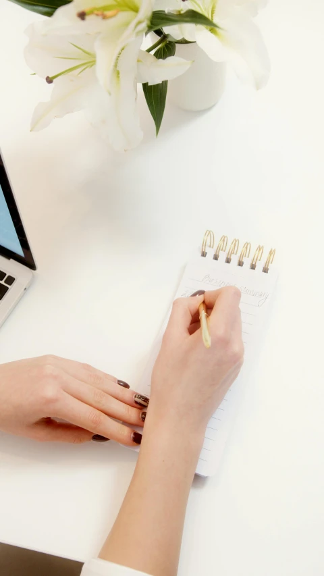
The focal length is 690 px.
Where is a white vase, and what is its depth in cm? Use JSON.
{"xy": [197, 80], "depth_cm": 67.5}
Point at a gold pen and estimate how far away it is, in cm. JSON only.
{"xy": [204, 320], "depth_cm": 56.5}
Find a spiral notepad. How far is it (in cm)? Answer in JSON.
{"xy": [252, 319], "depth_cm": 60.7}
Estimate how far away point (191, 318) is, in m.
0.59
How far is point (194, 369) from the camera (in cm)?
55.9
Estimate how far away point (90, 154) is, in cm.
72.2
